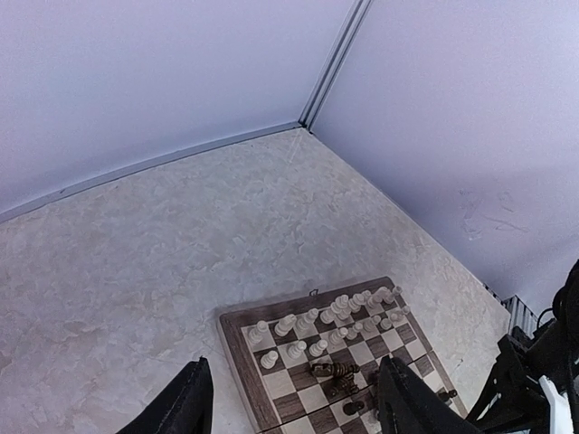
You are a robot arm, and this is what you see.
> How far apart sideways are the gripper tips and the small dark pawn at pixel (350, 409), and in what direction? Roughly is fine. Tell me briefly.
Maybe 7 cm to the right.
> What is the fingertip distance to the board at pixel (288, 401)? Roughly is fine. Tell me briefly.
Around 26 cm to the board at pixel (288, 401).
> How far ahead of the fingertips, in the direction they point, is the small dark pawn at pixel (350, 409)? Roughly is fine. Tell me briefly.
13 cm.
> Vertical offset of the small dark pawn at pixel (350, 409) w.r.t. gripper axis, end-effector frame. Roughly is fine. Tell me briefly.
Should be 25 cm down.
